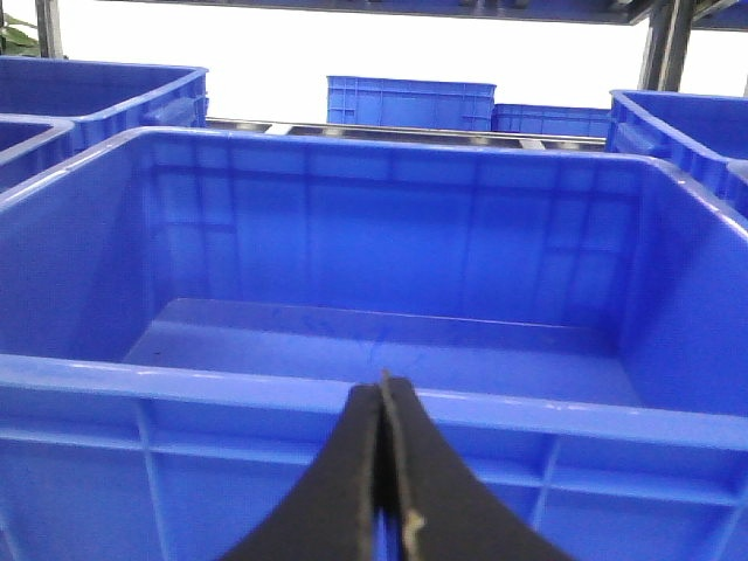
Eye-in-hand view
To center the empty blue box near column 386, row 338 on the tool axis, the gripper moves 0.01 metres to the right and 0.16 metres down.
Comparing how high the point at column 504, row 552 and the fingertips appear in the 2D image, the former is lower.
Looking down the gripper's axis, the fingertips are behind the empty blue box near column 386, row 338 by 0.34 metres.
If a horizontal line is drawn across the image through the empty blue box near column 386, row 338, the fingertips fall below it.
